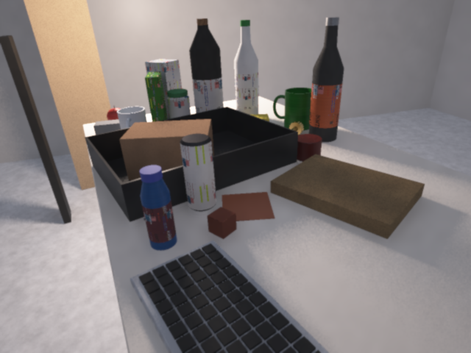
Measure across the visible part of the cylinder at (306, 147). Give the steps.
Actual span ≈ 5.4 cm
Opposite edges: (297, 147), (321, 148)
Apparent span = √((321 - 297)² + (148 - 147)²) = 24 px
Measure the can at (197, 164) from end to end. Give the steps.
Actual span ≈ 13.8 cm
Opposite edges: (195, 133), (201, 210)
Apparent span = √((201 - 195)² + (210 - 133)²) = 77 px
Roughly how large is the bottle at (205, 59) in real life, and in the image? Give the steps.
Actual span ≈ 24.4 cm
Opposite edges: (201, 18), (210, 109)
Apparent span = √((210 - 201)² + (109 - 18)²) = 91 px
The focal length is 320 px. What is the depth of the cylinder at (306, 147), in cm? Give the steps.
Depth = focal length × actual span / apparent span = 320 × 5.4 / 24 = 72.0 cm
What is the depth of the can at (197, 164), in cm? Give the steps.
Depth = focal length × actual span / apparent span = 320 × 13.8 / 77 = 57.4 cm
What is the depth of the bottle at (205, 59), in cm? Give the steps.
Depth = focal length × actual span / apparent span = 320 × 24.4 / 91 = 85.8 cm
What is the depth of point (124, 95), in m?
3.001
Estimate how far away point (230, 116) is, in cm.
93.3
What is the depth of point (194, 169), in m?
0.538
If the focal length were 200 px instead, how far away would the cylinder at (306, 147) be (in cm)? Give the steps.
Depth = focal length × actual span / apparent span = 200 × 5.4 / 24 = 45.0 cm
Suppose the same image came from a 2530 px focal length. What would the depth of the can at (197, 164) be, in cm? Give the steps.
Depth = focal length × actual span / apparent span = 2530 × 13.8 / 77 = 453.4 cm
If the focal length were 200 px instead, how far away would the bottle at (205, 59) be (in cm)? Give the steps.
Depth = focal length × actual span / apparent span = 200 × 24.4 / 91 = 53.6 cm
